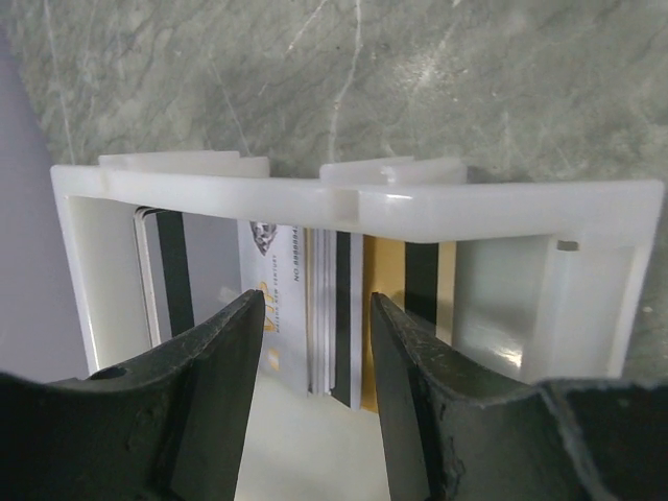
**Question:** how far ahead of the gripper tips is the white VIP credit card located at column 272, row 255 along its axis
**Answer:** Something like 36 mm.

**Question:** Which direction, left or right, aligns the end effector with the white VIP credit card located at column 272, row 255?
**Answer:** The answer is left.

